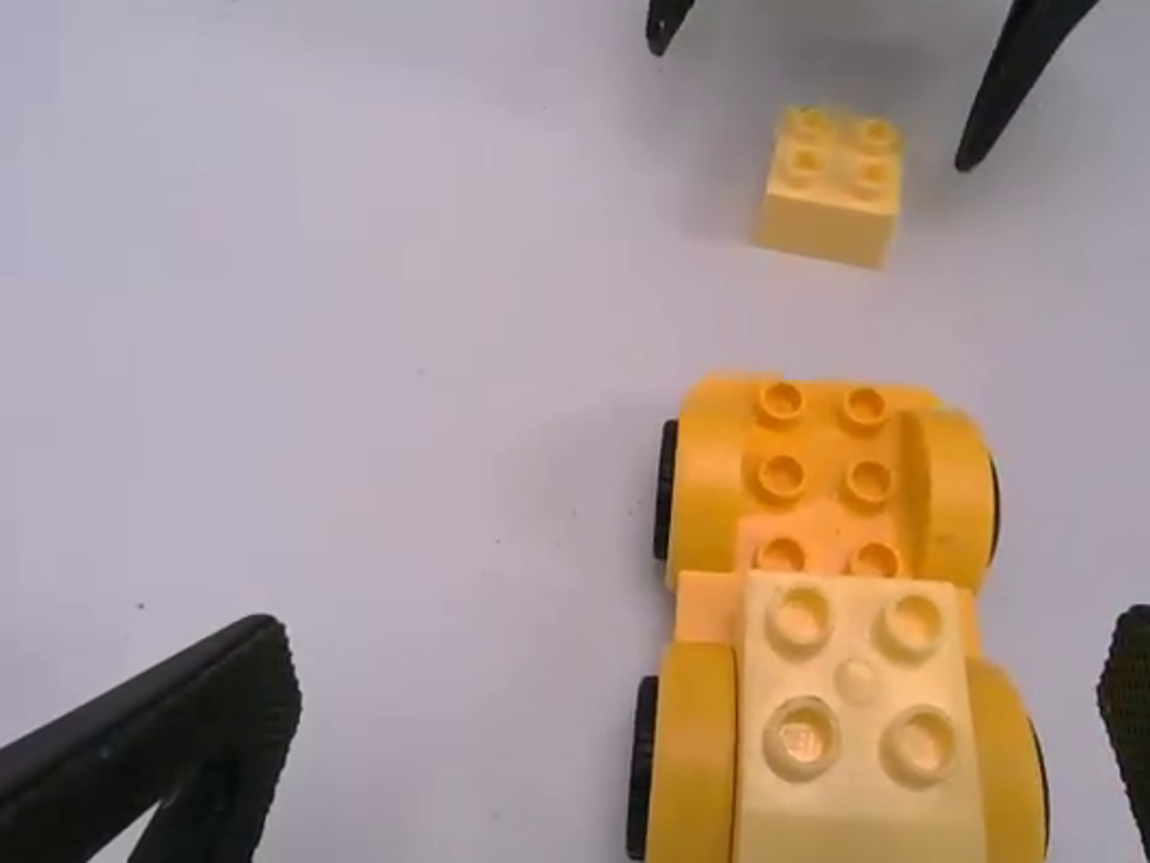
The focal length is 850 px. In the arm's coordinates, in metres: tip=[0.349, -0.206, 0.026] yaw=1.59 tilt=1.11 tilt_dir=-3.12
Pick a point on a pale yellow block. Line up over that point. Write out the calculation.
Pale yellow block: pixel (857, 810)
Where the gripper would land: (704, 731)
Gap right in the image ≈ 0.020 m
Gap up in the image ≈ -0.011 m
Image right, in the arm's axes = (cos(yaw), sin(yaw)) = (cos(1.59), sin(1.59)) = (-0.019, 1.000)
Image up, in the arm's axes = (-sin(yaw), cos(yaw)) = (-1.000, -0.019)
Move = gap right · image right + gap up · image up = 0.020 · (-0.019, 1.000) + (-0.011) · (-1.000, -0.019) = (0.011, 0.020) m
New position = tip + move = (0.349, -0.206) + (0.011, 0.020) = (0.360, -0.186) m
Length of the move = √(0.011² + 0.020²) = 0.023 m
Lined up before moving (within 0.02 m)? 0.023 ≥ 0.02, so no
